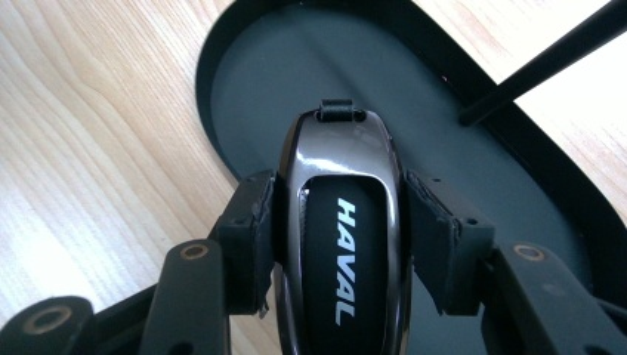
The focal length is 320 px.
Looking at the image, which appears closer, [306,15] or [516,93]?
[516,93]

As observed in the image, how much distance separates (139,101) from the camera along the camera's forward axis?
0.703ft

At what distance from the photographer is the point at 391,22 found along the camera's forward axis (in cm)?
22.4

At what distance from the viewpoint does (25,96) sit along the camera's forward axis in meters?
0.213

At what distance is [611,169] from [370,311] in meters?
0.239

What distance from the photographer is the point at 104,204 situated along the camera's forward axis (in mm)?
202

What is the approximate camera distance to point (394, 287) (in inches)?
3.16

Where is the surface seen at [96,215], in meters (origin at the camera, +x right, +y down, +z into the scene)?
(-0.136, 0.024, 0.200)

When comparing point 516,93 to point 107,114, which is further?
point 107,114

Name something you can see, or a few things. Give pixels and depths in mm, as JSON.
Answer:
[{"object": "black oval tray", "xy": [475, 169], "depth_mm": 212}, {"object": "thin black rod", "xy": [549, 55], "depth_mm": 141}, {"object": "glossy dark car key fob", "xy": [340, 222], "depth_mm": 80}]

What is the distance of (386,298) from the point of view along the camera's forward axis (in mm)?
80

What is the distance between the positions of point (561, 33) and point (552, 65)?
0.435ft

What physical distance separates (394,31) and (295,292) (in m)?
0.208

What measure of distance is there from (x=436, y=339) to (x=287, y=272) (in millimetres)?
158

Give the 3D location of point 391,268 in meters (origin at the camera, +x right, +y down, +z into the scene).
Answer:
(0.019, 0.023, 0.080)

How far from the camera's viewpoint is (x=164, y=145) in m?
0.210

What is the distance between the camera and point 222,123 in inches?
8.39

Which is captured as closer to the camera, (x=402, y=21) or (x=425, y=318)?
(x=425, y=318)
